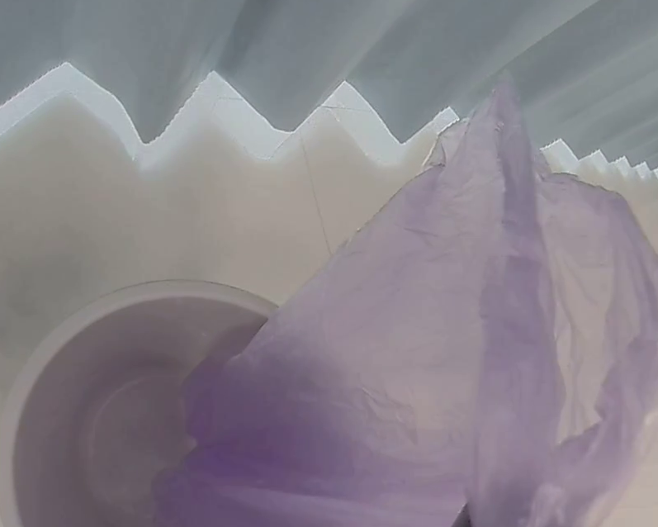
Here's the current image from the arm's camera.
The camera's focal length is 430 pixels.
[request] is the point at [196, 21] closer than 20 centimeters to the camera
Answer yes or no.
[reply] no
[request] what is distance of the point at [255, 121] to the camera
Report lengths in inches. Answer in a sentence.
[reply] The camera is separated from the point at [255, 121] by 24.5 inches.
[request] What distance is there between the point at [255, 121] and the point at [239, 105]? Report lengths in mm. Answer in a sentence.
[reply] The distance of the point at [255, 121] from the point at [239, 105] is about 33 millimeters.
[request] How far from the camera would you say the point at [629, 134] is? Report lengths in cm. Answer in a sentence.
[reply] From the lens, the point at [629, 134] is about 85.1 centimeters away.
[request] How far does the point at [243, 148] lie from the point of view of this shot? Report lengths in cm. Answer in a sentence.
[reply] The depth of the point at [243, 148] is 60.2 centimeters.
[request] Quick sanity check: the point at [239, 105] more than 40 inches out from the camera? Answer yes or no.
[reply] no
